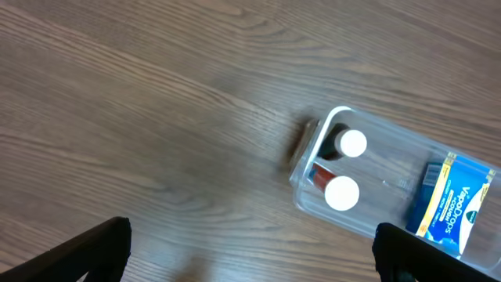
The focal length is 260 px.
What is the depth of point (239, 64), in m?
0.38
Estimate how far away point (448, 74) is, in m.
0.40
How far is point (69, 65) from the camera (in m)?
0.36
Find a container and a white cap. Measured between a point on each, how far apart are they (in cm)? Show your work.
Container: pixel (387, 171), depth: about 40.0 cm
White cap: pixel (341, 188), depth: about 25.2 cm
Gap across the image: about 12.5 cm
Depth gap = 40.0 - 25.2 = 14.8 cm
Straight-line distance = sqrt(gap across the image^2 + depth gap^2) = sqrt(12.5^2 + 14.8^2) = 19.4 cm
